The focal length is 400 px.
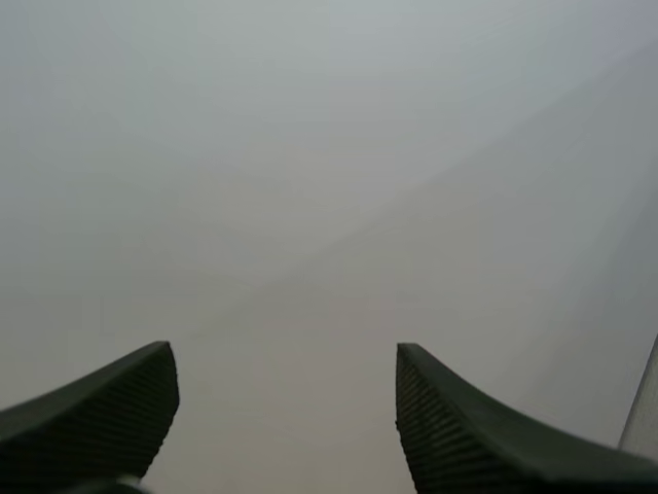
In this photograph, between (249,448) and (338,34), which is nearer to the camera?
(338,34)

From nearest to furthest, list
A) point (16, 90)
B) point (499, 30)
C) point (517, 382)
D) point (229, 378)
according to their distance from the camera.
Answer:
point (16, 90) → point (499, 30) → point (229, 378) → point (517, 382)

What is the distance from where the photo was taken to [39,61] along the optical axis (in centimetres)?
29.3

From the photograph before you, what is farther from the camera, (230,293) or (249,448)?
(249,448)

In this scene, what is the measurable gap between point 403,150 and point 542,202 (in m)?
0.14

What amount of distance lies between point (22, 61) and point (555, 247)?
472 mm

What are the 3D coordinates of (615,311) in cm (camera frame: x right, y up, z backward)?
(29.2, -6.2, -40.5)

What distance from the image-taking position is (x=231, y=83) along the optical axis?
315 millimetres

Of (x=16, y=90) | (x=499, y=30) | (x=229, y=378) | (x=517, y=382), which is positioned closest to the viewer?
(x=16, y=90)

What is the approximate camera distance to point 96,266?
1.097ft

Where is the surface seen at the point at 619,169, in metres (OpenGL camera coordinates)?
(0.267, 0.076, -0.366)

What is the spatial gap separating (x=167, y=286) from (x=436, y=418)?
31.2cm

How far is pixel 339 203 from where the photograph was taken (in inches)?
13.65

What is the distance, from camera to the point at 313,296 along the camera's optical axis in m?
0.37

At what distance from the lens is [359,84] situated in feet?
1.07

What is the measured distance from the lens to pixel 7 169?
0.31 m

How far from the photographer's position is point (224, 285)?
0.35m

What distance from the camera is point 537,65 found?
33.4cm

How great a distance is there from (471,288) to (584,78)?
207mm

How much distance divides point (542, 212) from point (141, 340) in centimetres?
38.6

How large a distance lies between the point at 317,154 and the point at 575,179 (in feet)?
0.78

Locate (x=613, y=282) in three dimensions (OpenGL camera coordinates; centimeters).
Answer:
(28.3, -3.2, -39.7)

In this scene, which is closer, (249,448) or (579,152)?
(579,152)
